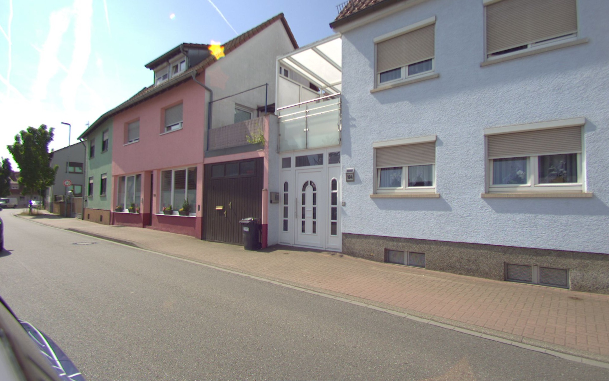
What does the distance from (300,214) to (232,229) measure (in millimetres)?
2626

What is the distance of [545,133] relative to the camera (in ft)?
18.8

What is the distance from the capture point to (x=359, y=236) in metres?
8.00

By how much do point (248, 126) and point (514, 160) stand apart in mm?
7420

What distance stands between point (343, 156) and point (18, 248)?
949 centimetres

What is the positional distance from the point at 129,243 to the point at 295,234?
19.0ft

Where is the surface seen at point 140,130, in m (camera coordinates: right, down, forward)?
(-7.96, -2.88, 15.87)

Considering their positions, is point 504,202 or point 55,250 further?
point 55,250

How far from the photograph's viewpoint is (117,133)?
17.5 m

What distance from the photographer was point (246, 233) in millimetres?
9469

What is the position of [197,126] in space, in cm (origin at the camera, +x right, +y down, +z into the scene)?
(-393, -235, 1214)

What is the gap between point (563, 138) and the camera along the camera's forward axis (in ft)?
18.3

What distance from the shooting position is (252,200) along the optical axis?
10.1m

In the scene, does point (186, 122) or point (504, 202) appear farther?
point (186, 122)

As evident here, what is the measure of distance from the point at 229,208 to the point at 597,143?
9.28m

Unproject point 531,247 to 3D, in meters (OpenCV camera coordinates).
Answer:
(4.19, 1.02, 5.73)

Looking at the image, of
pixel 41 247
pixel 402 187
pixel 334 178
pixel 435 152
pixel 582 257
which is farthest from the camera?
pixel 41 247

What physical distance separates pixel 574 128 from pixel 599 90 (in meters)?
0.64

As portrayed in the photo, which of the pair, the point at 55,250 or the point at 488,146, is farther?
the point at 55,250

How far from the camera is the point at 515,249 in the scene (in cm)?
590

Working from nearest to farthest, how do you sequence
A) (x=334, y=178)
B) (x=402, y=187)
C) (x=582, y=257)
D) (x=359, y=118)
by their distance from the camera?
(x=582, y=257), (x=402, y=187), (x=359, y=118), (x=334, y=178)

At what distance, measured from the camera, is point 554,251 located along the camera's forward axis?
18.2 ft

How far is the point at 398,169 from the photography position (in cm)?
783
